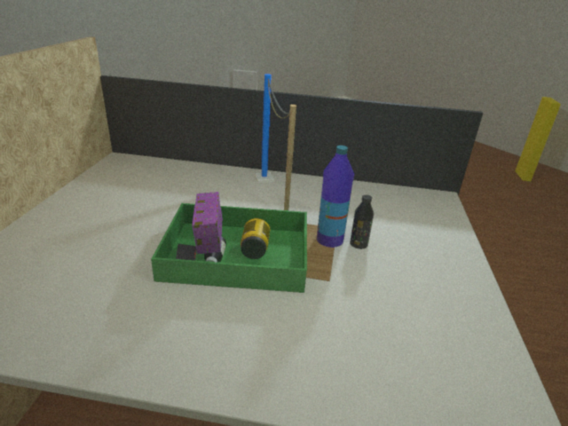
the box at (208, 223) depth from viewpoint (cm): 108.7
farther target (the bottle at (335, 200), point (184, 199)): point (184, 199)
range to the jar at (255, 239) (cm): 116.2
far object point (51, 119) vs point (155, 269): point (51, 119)
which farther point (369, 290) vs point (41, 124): point (41, 124)
